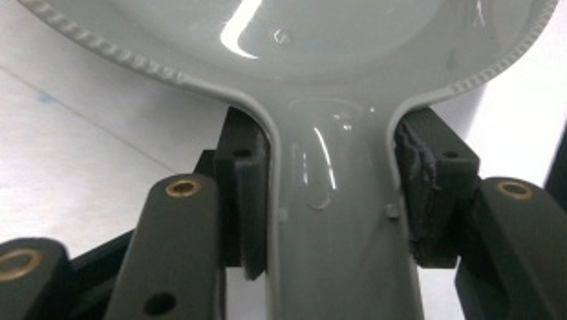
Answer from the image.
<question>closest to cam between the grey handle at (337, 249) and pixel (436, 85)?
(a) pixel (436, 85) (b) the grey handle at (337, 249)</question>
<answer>(b)</answer>
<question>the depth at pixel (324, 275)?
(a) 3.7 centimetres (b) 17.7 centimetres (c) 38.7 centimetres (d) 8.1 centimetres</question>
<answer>(d)</answer>
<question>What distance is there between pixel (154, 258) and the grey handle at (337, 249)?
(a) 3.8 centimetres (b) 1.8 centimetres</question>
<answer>(a)</answer>
